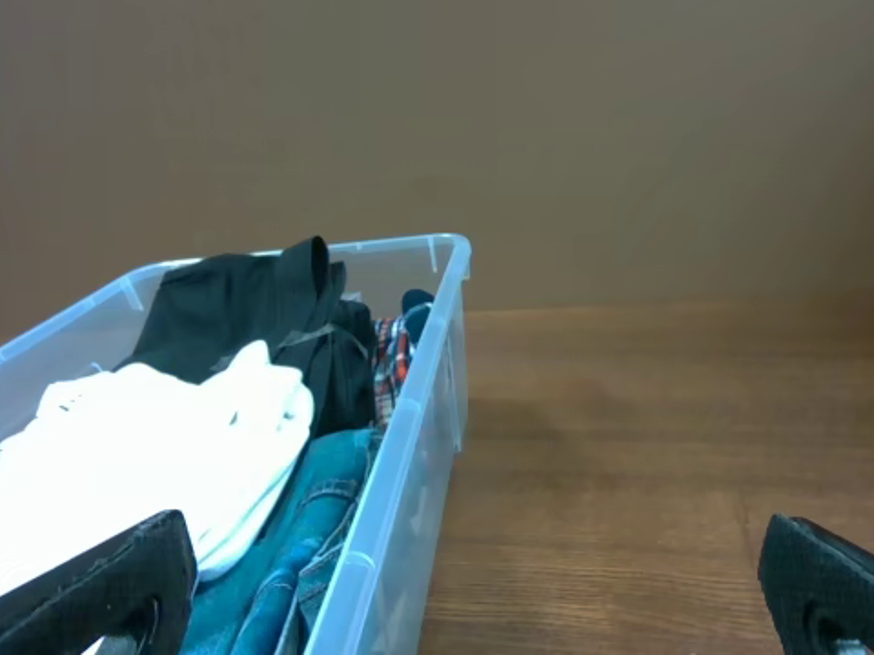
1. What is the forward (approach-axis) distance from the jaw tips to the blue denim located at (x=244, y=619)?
About 6.9 centimetres.
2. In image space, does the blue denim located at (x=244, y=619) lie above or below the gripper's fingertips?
Below.
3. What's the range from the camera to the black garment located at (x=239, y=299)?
About 41.4 centimetres.
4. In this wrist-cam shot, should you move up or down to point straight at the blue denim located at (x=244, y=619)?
Down.
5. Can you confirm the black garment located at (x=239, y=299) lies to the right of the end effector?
No.
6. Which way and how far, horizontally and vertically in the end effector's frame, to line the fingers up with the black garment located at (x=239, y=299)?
18.0 centimetres left and 8.4 centimetres down.
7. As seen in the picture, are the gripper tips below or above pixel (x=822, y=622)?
Above.
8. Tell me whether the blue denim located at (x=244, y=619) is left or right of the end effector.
Left.
